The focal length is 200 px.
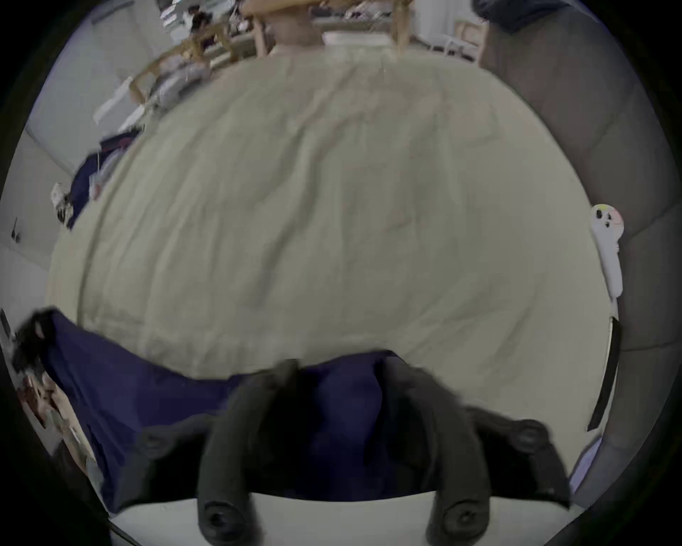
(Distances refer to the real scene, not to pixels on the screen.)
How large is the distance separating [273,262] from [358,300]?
0.186ft

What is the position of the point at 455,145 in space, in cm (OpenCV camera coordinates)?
(10.5, -11.7, 14.2)

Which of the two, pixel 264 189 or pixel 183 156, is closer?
pixel 264 189

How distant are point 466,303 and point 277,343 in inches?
4.57

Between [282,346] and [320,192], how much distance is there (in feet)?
0.34

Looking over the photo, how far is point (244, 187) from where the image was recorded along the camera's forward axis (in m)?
0.14

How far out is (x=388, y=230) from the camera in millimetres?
122

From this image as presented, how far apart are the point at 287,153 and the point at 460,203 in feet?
0.47

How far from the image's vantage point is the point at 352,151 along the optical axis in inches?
5.59

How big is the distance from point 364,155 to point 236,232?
4.46 inches

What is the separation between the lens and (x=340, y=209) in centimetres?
12.8

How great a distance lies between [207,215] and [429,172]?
0.582ft

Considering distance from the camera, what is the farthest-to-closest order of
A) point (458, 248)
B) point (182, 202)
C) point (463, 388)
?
point (182, 202) → point (458, 248) → point (463, 388)

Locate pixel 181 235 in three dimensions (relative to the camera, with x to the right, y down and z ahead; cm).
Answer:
(-13.3, -3.2, 13.2)

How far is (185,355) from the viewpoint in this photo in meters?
0.11

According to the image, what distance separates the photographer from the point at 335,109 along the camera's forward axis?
161 millimetres

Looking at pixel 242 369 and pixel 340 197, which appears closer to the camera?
pixel 242 369

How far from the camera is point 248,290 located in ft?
0.38

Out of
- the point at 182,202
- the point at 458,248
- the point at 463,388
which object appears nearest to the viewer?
the point at 463,388

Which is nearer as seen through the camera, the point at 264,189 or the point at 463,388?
the point at 463,388

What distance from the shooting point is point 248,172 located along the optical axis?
0.14 meters

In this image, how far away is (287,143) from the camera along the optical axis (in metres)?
0.15

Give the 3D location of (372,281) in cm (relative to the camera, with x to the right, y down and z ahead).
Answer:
(1.8, 0.5, 11.5)
